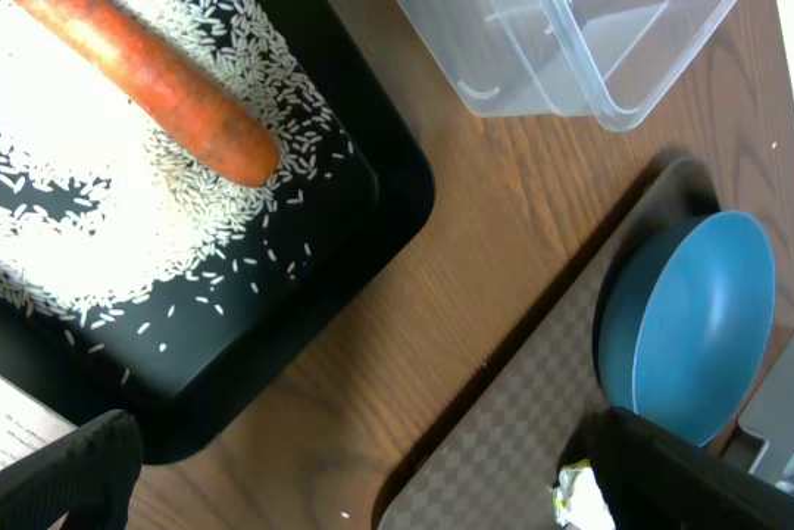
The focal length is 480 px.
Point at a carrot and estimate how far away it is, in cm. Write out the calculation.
Location: (181, 97)
Opposite edges: (133, 99), (175, 50)
Size in pixels = √((175 − 133)² + (99 − 50)²) = 65 px
Actual size ≈ 2.6 cm
Distance from the camera = focal length × actual size ÷ size in pixels = 480 × 2.6 ÷ 65 = 19.2 cm
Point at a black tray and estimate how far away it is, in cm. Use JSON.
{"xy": [191, 387], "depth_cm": 23.2}
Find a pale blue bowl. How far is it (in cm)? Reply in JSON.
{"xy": [691, 301], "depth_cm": 42.4}
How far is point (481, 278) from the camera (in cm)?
31.7
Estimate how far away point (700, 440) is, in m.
0.398
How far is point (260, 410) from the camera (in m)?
0.258
